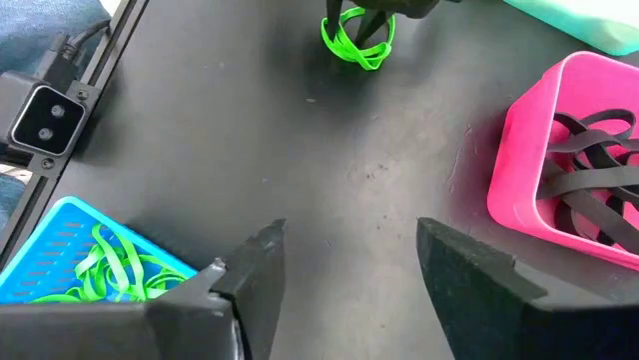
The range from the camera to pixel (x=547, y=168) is 25.8 cm.
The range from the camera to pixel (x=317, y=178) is 26.5 cm.
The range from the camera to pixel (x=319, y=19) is 28.6 cm.
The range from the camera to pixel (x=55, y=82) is 22.9 cm.
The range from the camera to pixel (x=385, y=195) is 26.6 cm.
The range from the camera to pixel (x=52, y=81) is 22.7 cm.
